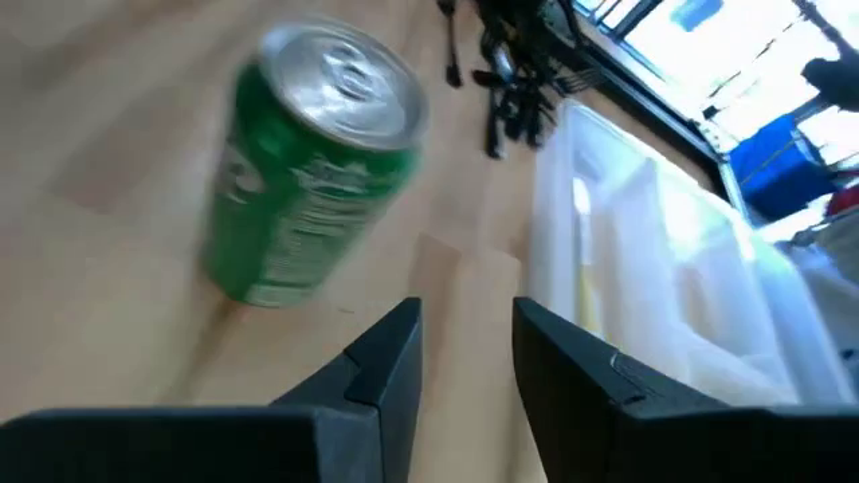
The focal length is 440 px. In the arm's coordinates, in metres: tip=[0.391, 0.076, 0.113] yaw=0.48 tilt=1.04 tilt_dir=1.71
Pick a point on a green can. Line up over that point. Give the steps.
Green can: pixel (312, 176)
Where the gripper would land: (318, 414)
Offset right in the picture: about -0.042 m
Offset up in the picture: about 0.042 m
Picture right, in the arm's axes = (cos(yaw), sin(yaw)) = (cos(0.48), sin(0.48)) = (0.887, 0.462)
Picture up, in the arm's axes = (-sin(yaw), cos(yaw)) = (-0.462, 0.887)
Move = offset right * picture right + offset up * picture up = -0.042 * (0.887, 0.462) + 0.042 * (-0.462, 0.887) = (-0.057, 0.018) m
New position = tip + move = (0.391, 0.076) + (-0.057, 0.018) = (0.334, 0.094) m
Distance to move = sqrt((-0.057)^2 + 0.018^2) = 0.060 m
Already lined up (within 0.02 m)? 0.060 >= 0.02, so no
